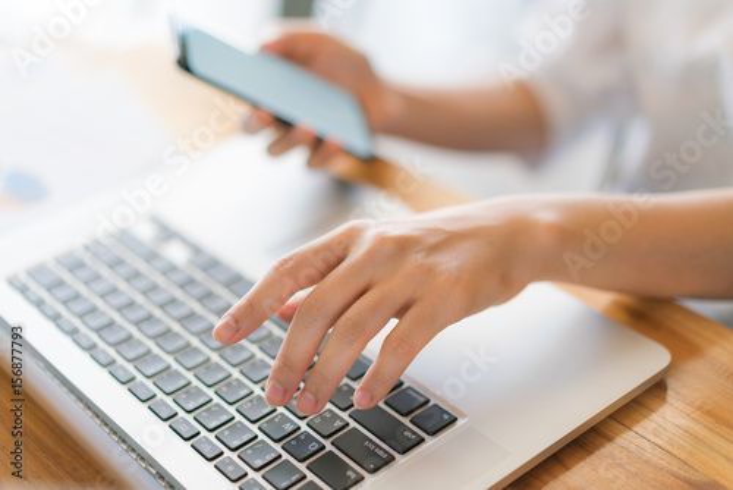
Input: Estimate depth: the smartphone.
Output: ~794 millimeters
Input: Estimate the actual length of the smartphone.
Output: ~145 millimeters
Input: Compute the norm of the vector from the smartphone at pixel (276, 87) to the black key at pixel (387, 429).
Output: ~296 millimeters
